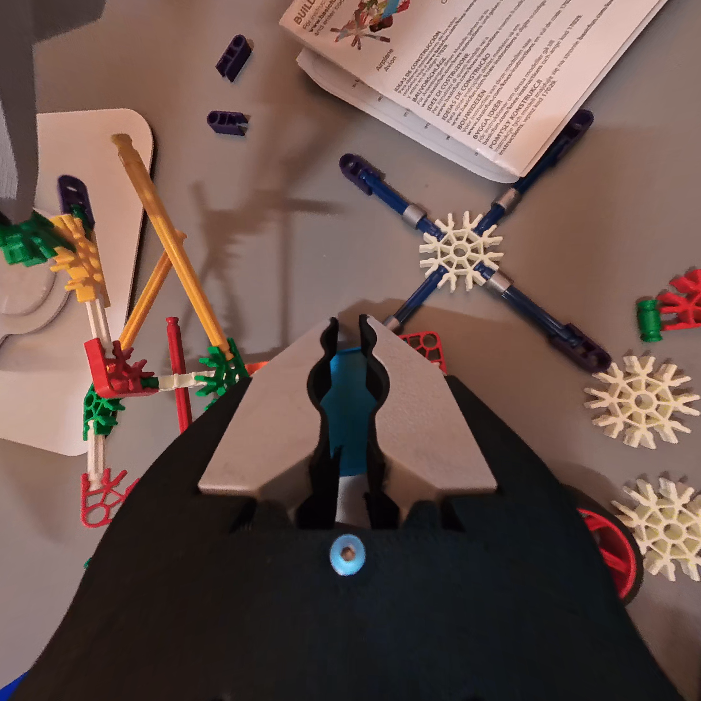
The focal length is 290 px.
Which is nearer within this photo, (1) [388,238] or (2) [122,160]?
(2) [122,160]

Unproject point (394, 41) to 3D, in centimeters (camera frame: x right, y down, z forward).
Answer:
(2.1, -14.9, 14.2)

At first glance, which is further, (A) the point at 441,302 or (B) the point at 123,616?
(A) the point at 441,302

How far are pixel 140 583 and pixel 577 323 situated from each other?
6.67 inches

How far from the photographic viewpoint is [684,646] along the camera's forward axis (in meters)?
0.119

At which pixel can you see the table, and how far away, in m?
(303, 235), 0.165 m

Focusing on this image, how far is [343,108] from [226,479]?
19.2cm

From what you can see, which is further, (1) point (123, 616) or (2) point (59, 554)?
(2) point (59, 554)

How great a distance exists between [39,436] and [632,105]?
1.234ft

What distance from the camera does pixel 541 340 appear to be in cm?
13.6

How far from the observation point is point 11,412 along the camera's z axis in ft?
0.654

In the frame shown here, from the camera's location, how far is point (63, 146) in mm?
203

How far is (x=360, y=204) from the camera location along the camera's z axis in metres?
0.159

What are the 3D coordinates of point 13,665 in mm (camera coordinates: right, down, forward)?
(-218, 204, 190)

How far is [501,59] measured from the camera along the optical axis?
0.420 ft

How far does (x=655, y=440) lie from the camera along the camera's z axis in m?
0.125

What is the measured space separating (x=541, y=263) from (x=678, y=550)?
130mm

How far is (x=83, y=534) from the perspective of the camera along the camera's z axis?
18.4cm
